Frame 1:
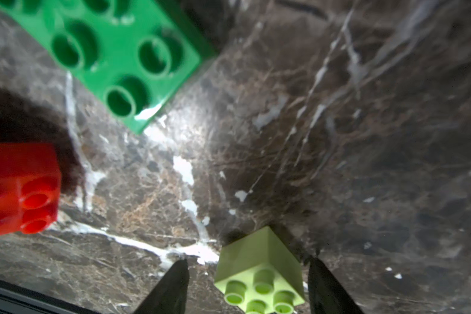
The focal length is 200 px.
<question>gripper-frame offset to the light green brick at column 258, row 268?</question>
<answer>Right 0.6 centimetres, then up 0.8 centimetres, then back 0.5 centimetres</answer>
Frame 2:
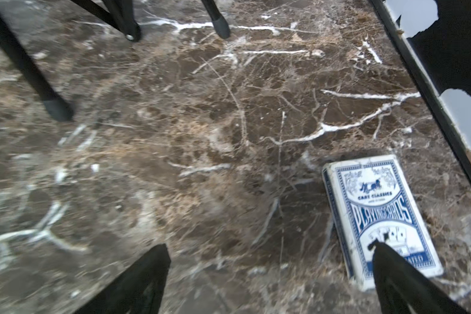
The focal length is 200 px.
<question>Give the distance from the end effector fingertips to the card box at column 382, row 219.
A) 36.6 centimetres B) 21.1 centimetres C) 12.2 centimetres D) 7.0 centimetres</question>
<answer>C) 12.2 centimetres</answer>
